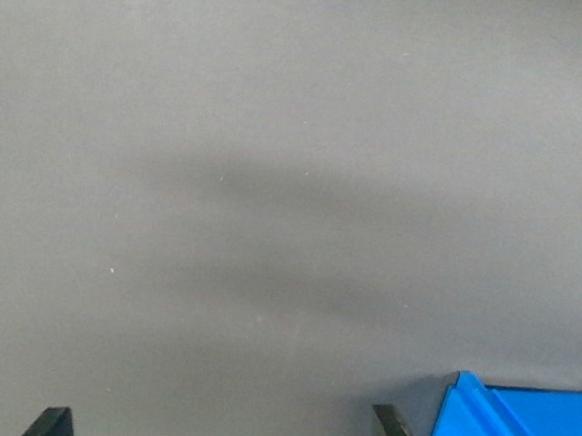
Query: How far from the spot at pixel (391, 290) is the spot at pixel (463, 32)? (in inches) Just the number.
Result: 10.0
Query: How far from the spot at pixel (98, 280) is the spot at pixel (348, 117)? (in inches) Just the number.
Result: 11.3
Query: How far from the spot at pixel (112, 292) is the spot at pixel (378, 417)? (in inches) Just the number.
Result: 16.1
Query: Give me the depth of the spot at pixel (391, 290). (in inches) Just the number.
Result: 21.3
